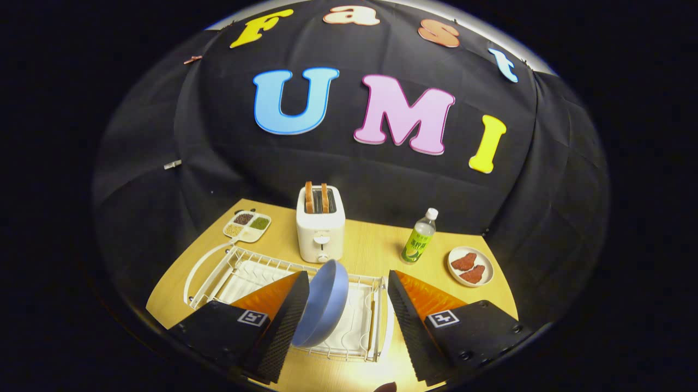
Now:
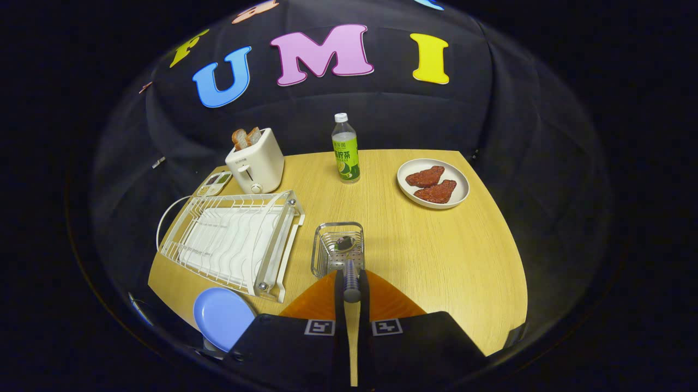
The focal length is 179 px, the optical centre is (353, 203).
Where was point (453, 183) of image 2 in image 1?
[483, 267]
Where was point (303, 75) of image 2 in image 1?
[382, 136]
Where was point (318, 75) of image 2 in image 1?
[396, 143]
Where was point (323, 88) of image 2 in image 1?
[394, 158]
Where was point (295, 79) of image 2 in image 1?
[373, 138]
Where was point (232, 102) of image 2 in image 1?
[293, 135]
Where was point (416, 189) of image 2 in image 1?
[460, 272]
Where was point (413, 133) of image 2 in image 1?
[449, 214]
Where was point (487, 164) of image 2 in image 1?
[494, 241]
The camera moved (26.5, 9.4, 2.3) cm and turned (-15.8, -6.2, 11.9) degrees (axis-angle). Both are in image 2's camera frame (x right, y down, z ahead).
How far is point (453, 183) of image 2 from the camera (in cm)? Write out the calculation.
In image 1: (483, 267)
Lens distortion: too large to triangulate
Depth by eye ~ 43.0 cm
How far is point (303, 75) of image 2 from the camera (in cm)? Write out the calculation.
In image 1: (382, 136)
Lens distortion: too large to triangulate
Depth by eye ~ 45.7 cm
